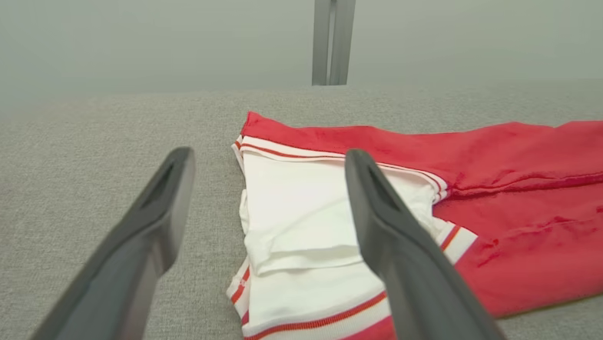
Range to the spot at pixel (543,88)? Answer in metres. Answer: 0.51 m.
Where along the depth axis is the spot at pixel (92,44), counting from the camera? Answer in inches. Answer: 28 in.
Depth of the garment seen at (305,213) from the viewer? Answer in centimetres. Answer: 26 cm.
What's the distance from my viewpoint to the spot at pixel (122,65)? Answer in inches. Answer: 29 in.
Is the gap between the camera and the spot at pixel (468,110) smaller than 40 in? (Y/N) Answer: Y.
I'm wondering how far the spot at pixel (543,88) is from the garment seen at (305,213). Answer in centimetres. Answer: 42 cm.
